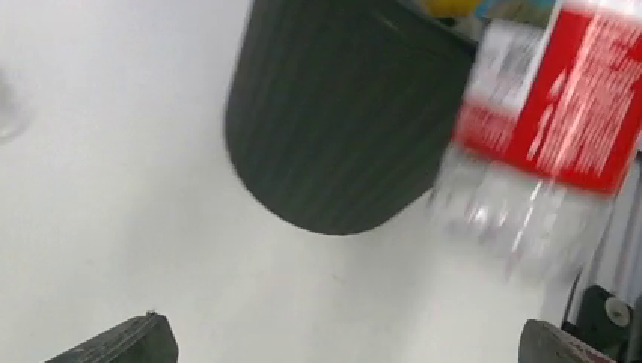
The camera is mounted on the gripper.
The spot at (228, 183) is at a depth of 55.5 cm.
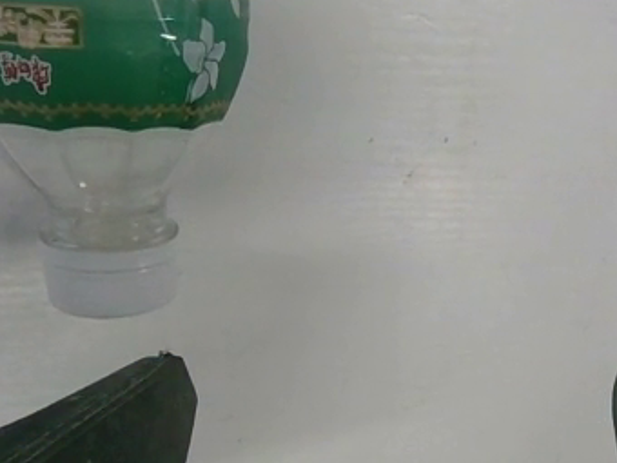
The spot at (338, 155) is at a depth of 24.9 cm.
